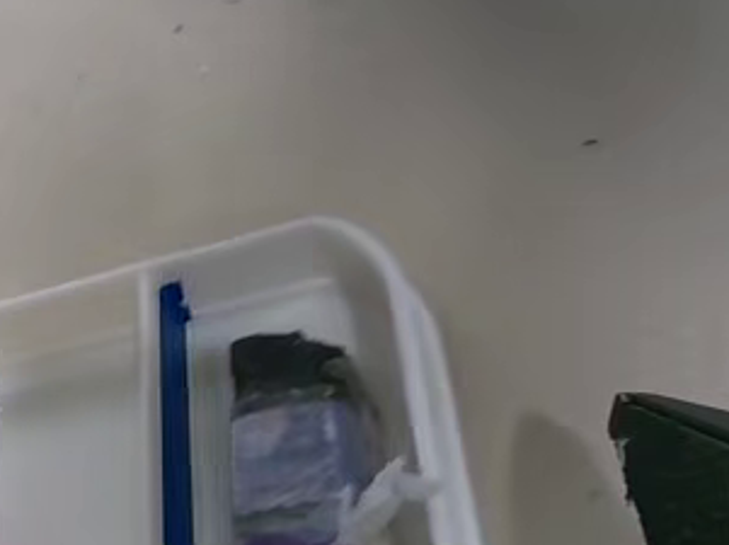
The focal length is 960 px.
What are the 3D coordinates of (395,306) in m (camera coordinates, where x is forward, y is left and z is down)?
(0.148, -0.004, 0.005)

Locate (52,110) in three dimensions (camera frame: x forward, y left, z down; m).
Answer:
(0.196, 0.065, -0.034)

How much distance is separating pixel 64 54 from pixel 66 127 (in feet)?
0.07

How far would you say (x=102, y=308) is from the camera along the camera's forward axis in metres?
0.17

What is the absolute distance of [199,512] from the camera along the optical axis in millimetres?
142

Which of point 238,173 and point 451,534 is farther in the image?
point 238,173

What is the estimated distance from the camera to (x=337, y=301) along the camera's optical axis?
0.503ft

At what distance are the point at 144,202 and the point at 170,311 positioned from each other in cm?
2.7

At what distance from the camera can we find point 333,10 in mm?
186

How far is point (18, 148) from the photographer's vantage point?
0.634 feet

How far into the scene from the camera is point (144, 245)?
0.562 ft

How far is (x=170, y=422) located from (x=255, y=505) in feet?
0.08

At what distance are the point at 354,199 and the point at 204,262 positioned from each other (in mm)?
27

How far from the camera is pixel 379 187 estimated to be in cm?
16.2

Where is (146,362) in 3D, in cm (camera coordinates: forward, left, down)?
(15.3, 3.6, 1.5)

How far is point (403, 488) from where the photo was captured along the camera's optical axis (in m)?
0.13

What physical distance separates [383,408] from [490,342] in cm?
1.8

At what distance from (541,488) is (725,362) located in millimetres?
29

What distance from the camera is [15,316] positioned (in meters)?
0.17
